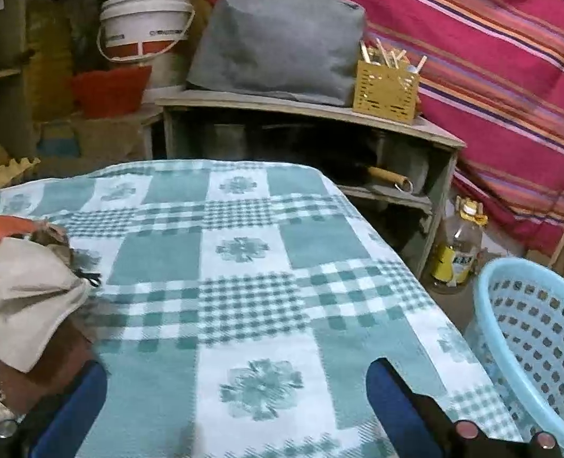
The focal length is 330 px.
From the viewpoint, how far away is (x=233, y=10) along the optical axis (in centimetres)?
71.7

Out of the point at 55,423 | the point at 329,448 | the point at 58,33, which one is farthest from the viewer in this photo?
the point at 58,33

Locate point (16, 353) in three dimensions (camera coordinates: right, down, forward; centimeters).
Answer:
(-14.4, 6.5, 12.6)

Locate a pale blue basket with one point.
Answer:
(553, 358)

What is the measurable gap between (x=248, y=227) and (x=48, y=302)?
215mm

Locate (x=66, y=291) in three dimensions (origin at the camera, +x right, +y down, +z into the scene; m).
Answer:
(-0.135, 0.037, 0.171)

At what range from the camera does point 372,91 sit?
72.3cm

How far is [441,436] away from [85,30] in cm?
125.2

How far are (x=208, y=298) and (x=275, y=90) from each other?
713 mm

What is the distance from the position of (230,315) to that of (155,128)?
67.9 cm

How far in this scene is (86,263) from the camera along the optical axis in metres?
0.261

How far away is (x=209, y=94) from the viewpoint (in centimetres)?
81.4

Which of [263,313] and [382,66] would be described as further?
[382,66]

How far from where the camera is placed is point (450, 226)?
1046mm

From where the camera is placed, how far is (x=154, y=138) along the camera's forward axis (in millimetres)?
765

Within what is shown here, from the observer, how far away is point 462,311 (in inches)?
40.05

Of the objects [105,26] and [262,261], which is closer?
[262,261]

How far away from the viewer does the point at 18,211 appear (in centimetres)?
33.7
